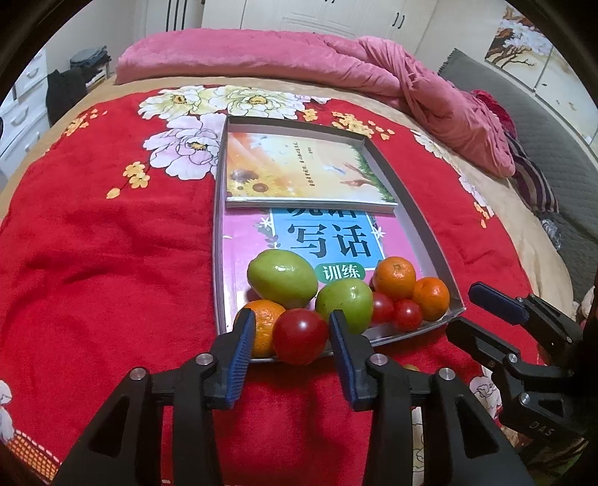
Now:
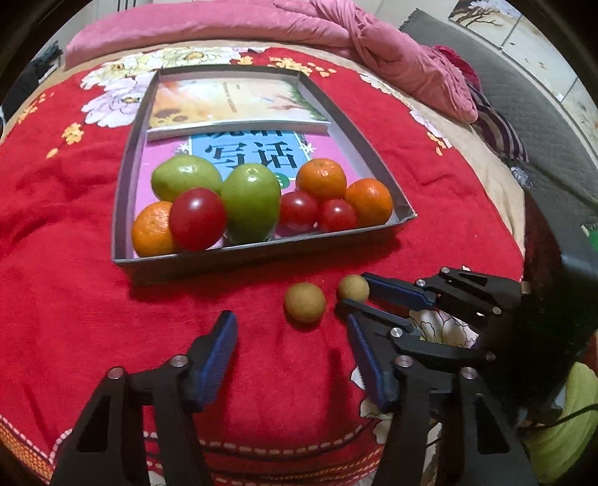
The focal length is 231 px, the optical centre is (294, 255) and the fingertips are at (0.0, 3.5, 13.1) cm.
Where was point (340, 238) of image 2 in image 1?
[408, 337]
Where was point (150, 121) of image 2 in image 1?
[227, 185]
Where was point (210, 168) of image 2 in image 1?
[306, 267]
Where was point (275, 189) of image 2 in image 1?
[370, 305]
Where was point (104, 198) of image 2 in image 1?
[183, 268]
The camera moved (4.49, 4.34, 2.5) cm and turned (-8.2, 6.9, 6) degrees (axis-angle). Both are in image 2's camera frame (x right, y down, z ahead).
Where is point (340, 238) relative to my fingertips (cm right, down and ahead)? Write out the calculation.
In image 1: (408, 337)
Lens distortion: too large to triangulate
Estimated depth: about 15.2 cm
Right of the camera = (x - centre x) * depth / focal length = (340 - 294) * 15.2 / 231 = 3.0 cm
Down from the camera = (y - centre y) * depth / focal length = (238 - 255) * 15.2 / 231 = -1.1 cm
Offset = (right, down, depth) - fingertips = (3.0, -1.1, 15.2) - (0.0, 3.5, 13.1) = (3.0, -4.6, 2.1) cm
Would closing now pinch that exact spot? no
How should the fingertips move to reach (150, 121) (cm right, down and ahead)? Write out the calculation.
In image 1: (227, 185)
Lens distortion: too large to triangulate
Estimated depth: about 16.8 cm
Right of the camera: about -14.4 cm
Down from the camera: about -13.4 cm
Offset = (right, down, depth) - fingertips = (-14.4, -13.4, 16.8) - (0.0, 3.5, 13.1) = (-14.4, -16.9, 3.7) cm
Would closing now pinch that exact spot? no
